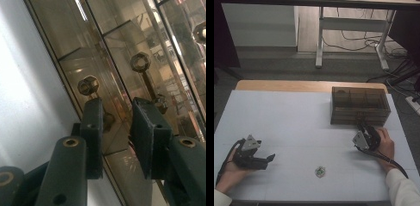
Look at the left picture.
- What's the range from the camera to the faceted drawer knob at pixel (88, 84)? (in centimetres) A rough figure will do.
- 11 cm
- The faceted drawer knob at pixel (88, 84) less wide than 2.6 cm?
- yes
